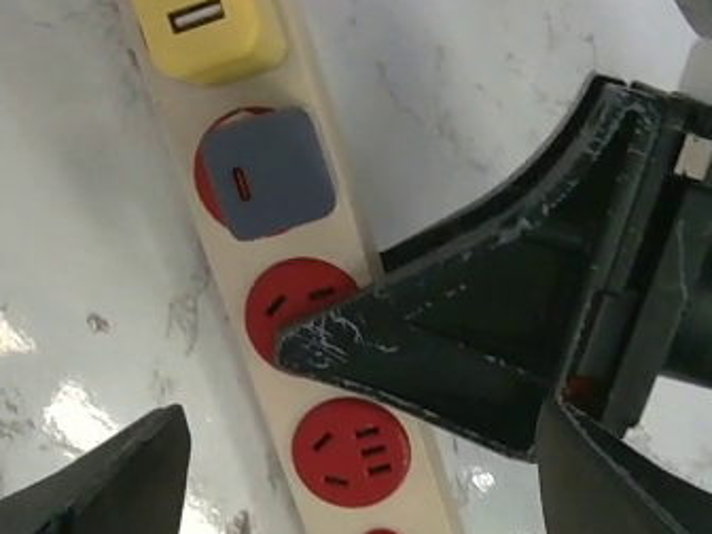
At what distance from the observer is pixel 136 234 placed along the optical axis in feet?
0.842

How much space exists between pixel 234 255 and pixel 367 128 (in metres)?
0.091

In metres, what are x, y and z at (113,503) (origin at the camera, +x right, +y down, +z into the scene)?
(-0.031, 0.030, 0.104)

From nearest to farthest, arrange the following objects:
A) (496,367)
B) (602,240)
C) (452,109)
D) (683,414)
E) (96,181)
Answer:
(602,240), (496,367), (96,181), (452,109), (683,414)

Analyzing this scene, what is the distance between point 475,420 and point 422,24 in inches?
6.60

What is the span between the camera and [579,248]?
0.211 m

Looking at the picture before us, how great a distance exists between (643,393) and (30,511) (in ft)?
0.538

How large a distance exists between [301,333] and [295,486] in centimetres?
5.5

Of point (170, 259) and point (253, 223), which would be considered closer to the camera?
point (253, 223)

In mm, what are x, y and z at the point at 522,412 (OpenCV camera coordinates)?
(46, 40, 227)

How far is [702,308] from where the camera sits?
0.211 meters

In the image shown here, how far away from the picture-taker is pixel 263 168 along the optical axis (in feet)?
0.682

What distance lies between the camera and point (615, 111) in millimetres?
195

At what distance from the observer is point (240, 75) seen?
8.56 inches

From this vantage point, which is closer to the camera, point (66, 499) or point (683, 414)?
point (66, 499)

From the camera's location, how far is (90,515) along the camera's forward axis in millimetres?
95

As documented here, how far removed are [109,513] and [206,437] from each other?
16.7 centimetres

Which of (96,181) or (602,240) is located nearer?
(602,240)

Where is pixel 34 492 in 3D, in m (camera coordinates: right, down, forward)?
(-0.039, 0.028, 0.101)

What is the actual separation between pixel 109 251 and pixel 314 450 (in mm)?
87

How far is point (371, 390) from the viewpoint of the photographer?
0.778ft

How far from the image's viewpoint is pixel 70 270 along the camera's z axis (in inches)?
9.63

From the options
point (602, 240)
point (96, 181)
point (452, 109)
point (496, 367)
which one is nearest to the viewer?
point (602, 240)
